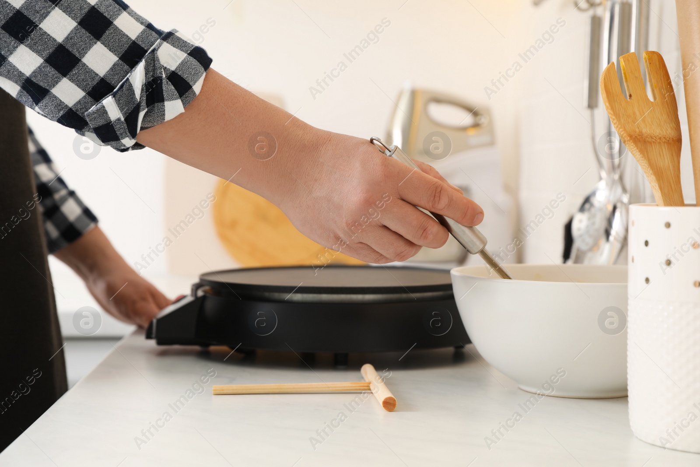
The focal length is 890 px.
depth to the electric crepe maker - 91.9 cm.
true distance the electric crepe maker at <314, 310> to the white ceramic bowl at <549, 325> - 24.6 cm.
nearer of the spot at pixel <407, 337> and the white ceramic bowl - The white ceramic bowl.
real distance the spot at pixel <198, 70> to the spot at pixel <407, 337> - 34.7 cm.
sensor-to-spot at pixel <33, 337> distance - 112.2 cm.
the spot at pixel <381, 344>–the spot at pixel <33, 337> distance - 47.3 cm.
